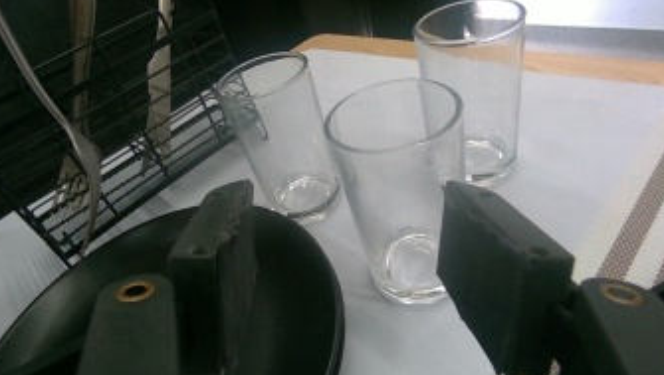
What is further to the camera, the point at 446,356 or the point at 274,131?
the point at 274,131

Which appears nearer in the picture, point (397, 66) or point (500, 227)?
point (500, 227)

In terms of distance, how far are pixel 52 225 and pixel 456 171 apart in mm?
363

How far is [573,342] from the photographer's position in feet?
0.217

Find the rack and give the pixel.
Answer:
(119, 110)

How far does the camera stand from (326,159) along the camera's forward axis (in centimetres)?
29.6

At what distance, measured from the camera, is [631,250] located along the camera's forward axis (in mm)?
237

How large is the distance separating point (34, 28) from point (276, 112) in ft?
3.253

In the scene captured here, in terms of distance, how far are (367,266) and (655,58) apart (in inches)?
66.64

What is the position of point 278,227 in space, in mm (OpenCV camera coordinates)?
(-34, 25, 269)

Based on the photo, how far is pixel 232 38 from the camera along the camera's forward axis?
130.3 cm

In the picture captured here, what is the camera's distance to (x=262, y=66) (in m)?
0.295

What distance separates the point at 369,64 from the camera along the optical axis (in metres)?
0.502

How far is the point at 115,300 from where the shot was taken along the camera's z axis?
64 mm

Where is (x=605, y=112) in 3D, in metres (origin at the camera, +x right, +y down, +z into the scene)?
(0.205, -0.057, 0.333)

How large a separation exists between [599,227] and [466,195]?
205 millimetres

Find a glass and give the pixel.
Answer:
(397,185)

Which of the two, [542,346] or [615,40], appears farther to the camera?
[615,40]

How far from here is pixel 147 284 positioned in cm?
6.9
